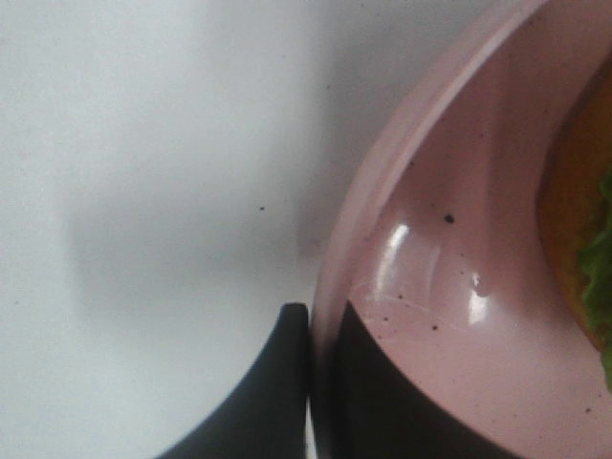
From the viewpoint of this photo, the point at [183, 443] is 6.5 cm away.
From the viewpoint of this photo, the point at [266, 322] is 13.5 cm away.
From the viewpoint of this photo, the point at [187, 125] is 11.8 cm away.
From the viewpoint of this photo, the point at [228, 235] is 12.7 cm away.
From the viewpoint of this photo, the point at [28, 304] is 12.4 cm away.
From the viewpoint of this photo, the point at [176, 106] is 11.7 cm away.
